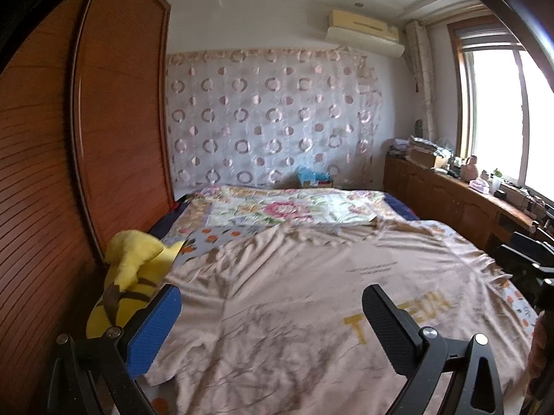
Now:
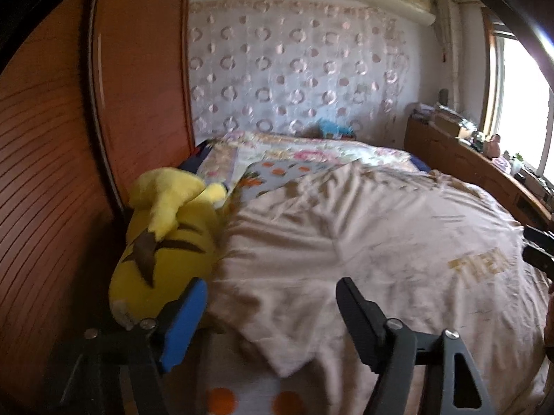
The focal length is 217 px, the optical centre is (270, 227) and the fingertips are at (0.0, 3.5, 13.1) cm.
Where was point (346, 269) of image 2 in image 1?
[224, 324]
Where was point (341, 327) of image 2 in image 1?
[206, 364]
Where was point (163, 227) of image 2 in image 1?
[125, 282]
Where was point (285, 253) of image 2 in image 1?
[184, 308]
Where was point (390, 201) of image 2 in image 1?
[303, 260]
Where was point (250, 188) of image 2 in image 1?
[183, 255]
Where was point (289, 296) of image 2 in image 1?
[173, 338]
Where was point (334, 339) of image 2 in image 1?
[197, 372]
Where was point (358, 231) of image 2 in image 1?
[252, 292]
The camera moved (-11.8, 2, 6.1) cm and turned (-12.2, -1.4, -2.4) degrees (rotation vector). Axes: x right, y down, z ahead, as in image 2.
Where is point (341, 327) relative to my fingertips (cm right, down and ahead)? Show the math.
Match in image 1: (206, 364)
Lens distortion: too large to triangulate
Depth by eye ~ 14.4 cm
Right of the camera ~ 5.3 cm
Down from the camera ~ 7.5 cm
Offset = (right, down, depth) - fingertips = (5.3, 7.5, 14.4) - (0.0, 3.5, 13.1) = (5.3, 4.0, 1.3) cm
Between the fingers? no
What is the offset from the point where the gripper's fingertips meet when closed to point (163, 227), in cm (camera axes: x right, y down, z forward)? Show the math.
Match in image 1: (125, 282)
Lens distortion: too large to triangulate
Depth by eye ~ 32.7 cm
Right of the camera ~ -17.7 cm
Down from the camera ~ 0.1 cm
Offset = (right, down, depth) - fingertips = (-17.7, 0.1, 32.7) - (0.0, 3.5, 13.1) = (-17.7, -3.4, 19.6) cm
Between the fingers? no
